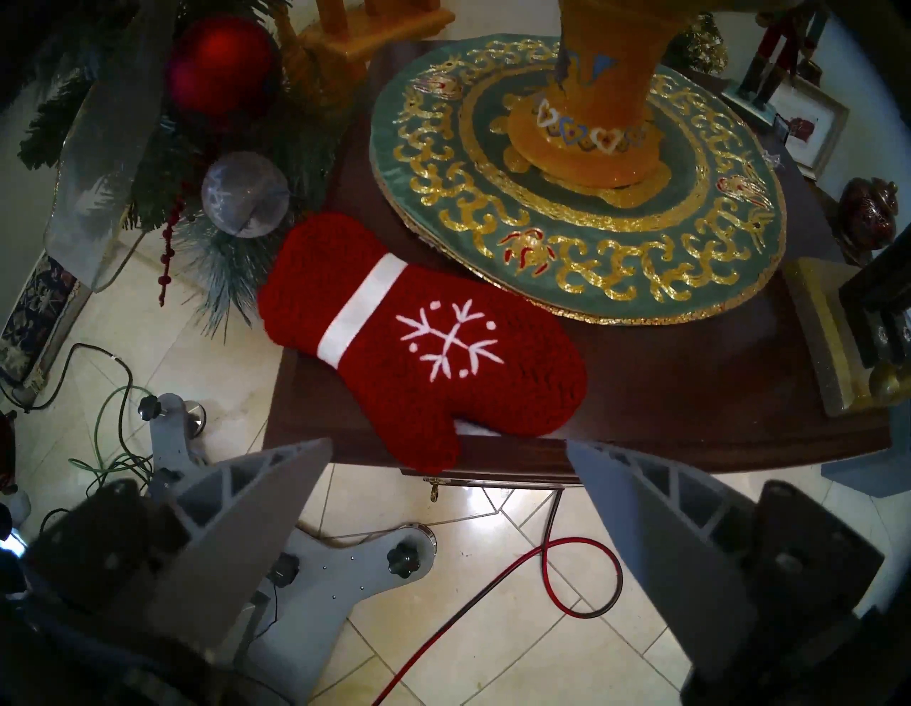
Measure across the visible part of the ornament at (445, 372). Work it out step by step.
Real span: about 12.1 cm
Edge pixels: (261, 288), (560, 426)
Span in pixels = sqrt((560 - 261)^2 + (426 - 288)^2) = 329 px
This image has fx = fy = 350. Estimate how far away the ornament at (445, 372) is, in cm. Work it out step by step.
Distance = focal length * real span / span in pixels = 350 * 12.1 / 329 = 12.9 cm
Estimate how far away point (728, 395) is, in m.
0.13
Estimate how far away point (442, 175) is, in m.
0.17
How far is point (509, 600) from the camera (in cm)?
66.5
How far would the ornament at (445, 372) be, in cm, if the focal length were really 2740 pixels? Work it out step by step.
Distance = focal length * real span / span in pixels = 2740 * 12.1 / 329 = 100.8 cm
